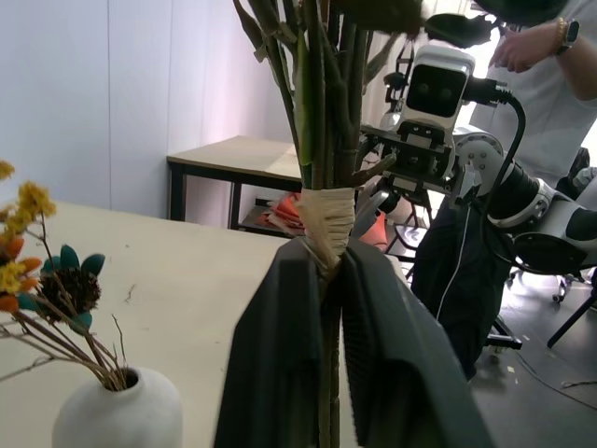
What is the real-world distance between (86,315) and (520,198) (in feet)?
1.279

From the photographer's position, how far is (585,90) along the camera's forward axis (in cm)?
90.3

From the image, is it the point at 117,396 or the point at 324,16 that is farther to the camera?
the point at 117,396

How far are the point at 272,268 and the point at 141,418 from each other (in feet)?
0.620

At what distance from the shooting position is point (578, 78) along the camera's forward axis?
895 millimetres

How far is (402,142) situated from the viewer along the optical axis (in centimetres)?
28.6

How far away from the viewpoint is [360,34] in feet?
0.275

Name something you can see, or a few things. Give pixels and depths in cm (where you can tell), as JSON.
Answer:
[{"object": "side table", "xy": [233, 154]}, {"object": "person", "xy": [550, 46], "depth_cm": 86.7}]

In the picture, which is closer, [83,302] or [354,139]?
[354,139]

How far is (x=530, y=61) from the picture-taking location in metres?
0.882

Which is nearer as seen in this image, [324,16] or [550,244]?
[324,16]

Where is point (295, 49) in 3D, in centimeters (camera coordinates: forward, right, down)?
(8.8, 0.0, -4.2)

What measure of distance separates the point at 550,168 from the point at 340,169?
1.137 m

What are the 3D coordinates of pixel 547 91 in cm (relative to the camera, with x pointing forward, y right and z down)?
(97.1, 66.8, -36.0)

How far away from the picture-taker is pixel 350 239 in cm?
9.5

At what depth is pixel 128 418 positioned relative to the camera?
20.9 cm

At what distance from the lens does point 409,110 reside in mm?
282
